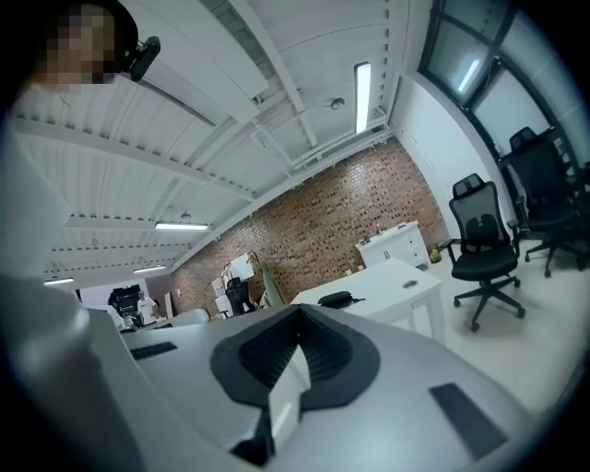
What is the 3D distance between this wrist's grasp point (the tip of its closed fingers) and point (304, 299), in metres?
0.92

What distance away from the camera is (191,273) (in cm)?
409.1

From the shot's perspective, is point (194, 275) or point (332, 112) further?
point (194, 275)

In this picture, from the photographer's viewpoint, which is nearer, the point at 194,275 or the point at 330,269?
the point at 330,269

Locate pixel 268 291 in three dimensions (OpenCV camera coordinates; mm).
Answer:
(-539, 1039, 2481)

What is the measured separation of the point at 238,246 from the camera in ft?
10.99

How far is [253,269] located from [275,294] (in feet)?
2.17

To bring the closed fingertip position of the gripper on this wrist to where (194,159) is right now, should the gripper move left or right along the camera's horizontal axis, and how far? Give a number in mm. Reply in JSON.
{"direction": "left", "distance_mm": 1518}

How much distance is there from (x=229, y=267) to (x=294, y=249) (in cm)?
148.8

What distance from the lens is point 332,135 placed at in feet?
7.65

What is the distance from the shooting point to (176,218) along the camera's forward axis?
2.59m

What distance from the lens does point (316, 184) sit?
2730 millimetres

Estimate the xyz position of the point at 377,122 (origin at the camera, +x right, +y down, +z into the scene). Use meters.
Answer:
(1.459, -2.086, 1.916)

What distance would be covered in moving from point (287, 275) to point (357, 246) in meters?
1.54

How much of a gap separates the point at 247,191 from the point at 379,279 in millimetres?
3106

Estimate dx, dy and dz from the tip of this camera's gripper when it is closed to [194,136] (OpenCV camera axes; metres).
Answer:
(-1.311, -1.320, 1.203)

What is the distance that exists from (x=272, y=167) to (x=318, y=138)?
106.5 cm

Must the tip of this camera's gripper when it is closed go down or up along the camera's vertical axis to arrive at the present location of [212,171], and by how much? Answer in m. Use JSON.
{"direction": "up", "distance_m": 1.157}

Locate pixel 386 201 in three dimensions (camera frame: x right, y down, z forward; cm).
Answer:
(164.7, -64.5, 228.8)

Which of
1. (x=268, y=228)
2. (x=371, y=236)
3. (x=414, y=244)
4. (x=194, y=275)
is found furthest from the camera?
(x=194, y=275)

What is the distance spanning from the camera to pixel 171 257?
13.996 ft

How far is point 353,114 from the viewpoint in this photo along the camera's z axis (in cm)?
193.0

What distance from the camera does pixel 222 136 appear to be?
1.54 metres

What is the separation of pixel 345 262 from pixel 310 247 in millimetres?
735

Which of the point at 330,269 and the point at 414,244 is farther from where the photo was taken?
the point at 330,269

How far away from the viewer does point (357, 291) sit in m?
0.68

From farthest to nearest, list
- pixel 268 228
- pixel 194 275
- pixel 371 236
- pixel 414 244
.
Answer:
pixel 194 275 > pixel 268 228 > pixel 371 236 > pixel 414 244
